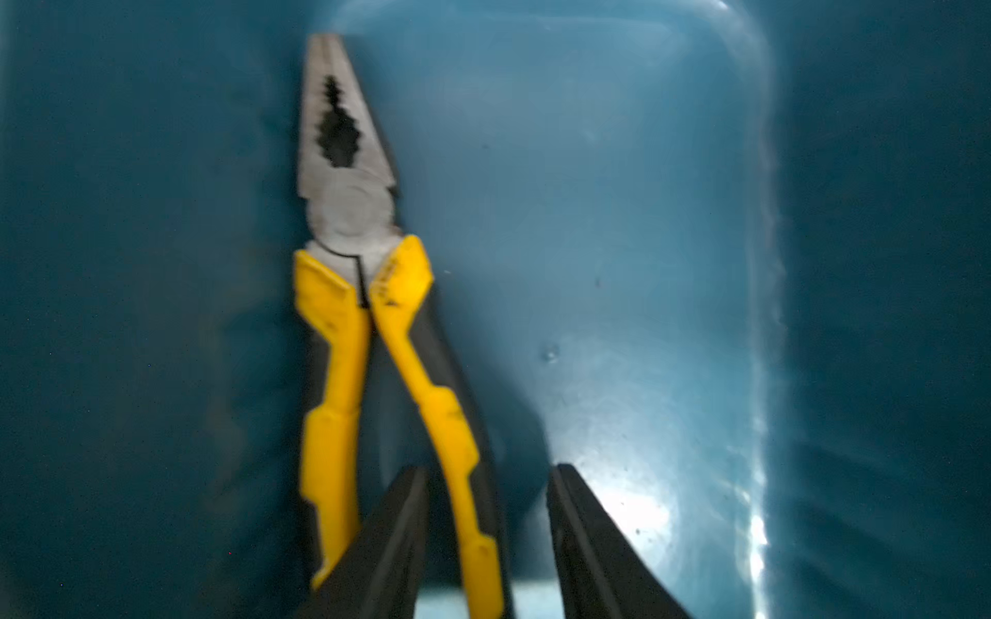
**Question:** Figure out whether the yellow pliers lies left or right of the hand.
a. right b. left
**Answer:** b.

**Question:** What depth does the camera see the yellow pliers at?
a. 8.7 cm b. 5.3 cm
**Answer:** a.

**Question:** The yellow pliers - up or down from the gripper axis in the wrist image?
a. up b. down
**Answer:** a.

